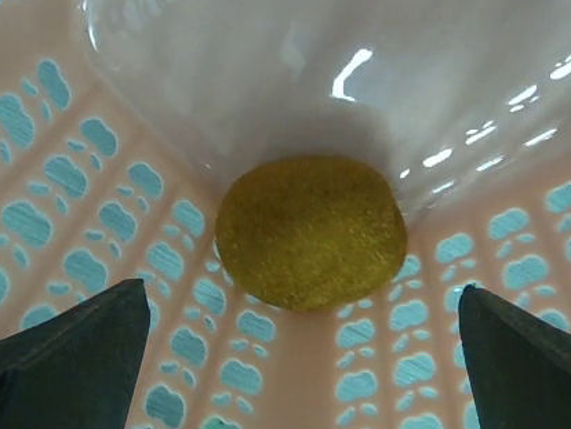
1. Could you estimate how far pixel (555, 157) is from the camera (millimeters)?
Estimated at 198 mm.
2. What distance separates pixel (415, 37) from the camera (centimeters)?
It's 18.0 cm away.
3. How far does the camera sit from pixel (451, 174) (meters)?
0.212 m, roughly.
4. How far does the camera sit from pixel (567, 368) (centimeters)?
The depth is 8.4 cm.
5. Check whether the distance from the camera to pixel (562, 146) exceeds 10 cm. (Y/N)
Y
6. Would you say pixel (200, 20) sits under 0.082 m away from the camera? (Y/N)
N
